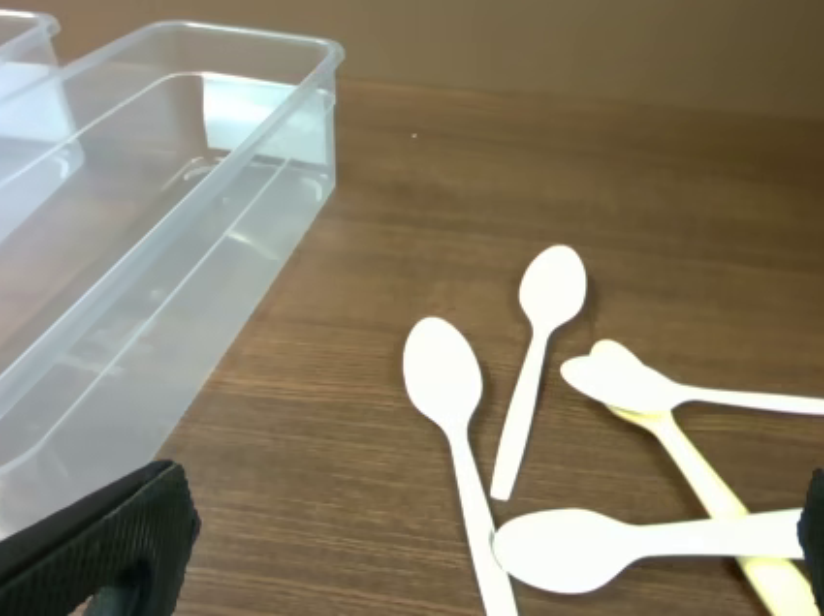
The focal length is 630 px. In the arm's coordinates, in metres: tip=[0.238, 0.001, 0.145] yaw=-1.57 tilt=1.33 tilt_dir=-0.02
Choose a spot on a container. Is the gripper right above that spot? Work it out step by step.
Container: pixel (47, 370)
Spot straight below the gripper: below the picture
Error right in the picture ≈ -0.135 m
Error up in the picture ≈ 0.077 m
Picture right, in the arm's axes = (cos(yaw), sin(yaw)) = (cos(-1.57), sin(-1.57)) = (0.001, -1.000)
Picture up, in the arm's axes = (-sin(yaw), cos(yaw)) = (1.000, 0.001)
Move = error right × picture right + error up × picture up = -0.135 × (0.001, -1.000) + 0.077 × (1.000, 0.001) = (0.077, 0.135) m
Goal = tip + move = (0.238, 0.001) + (0.077, 0.135) = (0.315, 0.136) m
Length of the move = √(0.077² + 0.135²) = 0.155 m
Lined up (within 0.02 m)? 0.155 ≥ 0.02, so no
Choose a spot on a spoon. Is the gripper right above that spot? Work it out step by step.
Spoon: pixel (555, 279)
Spot straight below the gripper: below the picture
Error right in the picture ≈ 0.046 m
Error up in the picture ≈ 0.232 m
Picture right, in the arm's axes = (cos(yaw), sin(yaw)) = (cos(-1.57), sin(-1.57)) = (0.001, -1.000)
Picture up, in the arm's axes = (-sin(yaw), cos(yaw)) = (1.000, 0.001)
Move = error right × picture right + error up × picture up = 0.046 × (0.001, -1.000) + 0.232 × (1.000, 0.001) = (0.232, -0.046) m
Goal = tip + move = (0.238, 0.001) + (0.232, -0.046) = (0.470, -0.045) m
Length of the move = √(0.232² + (-0.046)²) = 0.237 m
Lined up (within 0.02 m)? 0.237 ≥ 0.02, so no
